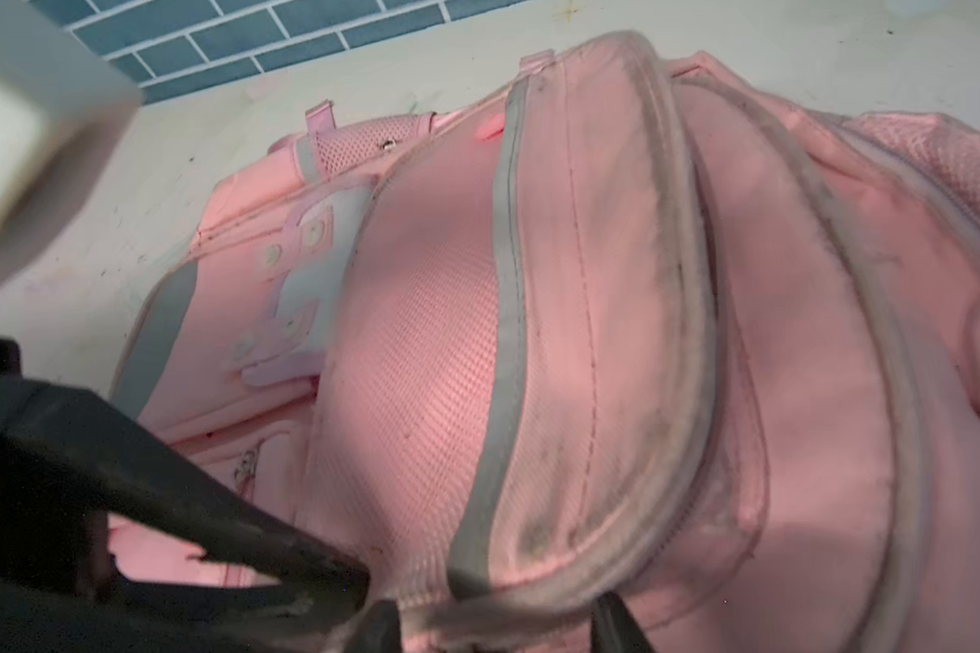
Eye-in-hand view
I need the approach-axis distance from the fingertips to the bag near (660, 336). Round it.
2 in
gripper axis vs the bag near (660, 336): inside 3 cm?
No
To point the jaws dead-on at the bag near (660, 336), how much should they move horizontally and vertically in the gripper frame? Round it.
Right 2 in; up 1 in
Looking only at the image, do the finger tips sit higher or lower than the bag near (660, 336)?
Lower
